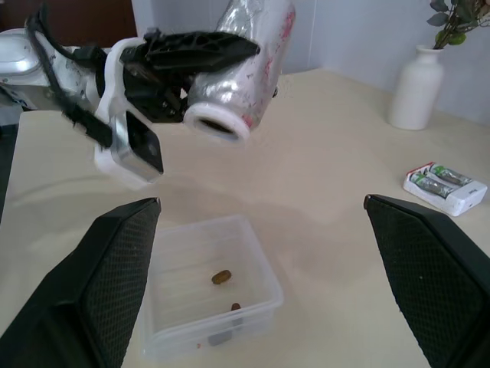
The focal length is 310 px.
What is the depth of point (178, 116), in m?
0.237
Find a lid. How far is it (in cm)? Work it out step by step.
Pixel: (19, 60)
Opposite edges: (19, 34), (19, 74)
Size in pixels = 74 - 34 = 40 px
Actual size: about 3.2 cm
Distance = focal length * actual size / size in pixels = 310 * 3.2 / 40 = 24.8 cm
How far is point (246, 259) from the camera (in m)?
0.298
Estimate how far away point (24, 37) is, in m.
0.230
